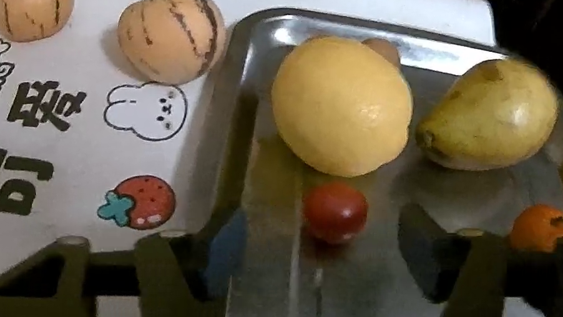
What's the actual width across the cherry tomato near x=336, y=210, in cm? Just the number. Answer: 2.4
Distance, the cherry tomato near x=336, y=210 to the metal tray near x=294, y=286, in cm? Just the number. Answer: 3.2
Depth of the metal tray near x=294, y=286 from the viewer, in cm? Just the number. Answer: 15.9
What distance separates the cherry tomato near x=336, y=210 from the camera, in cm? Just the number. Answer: 16.6
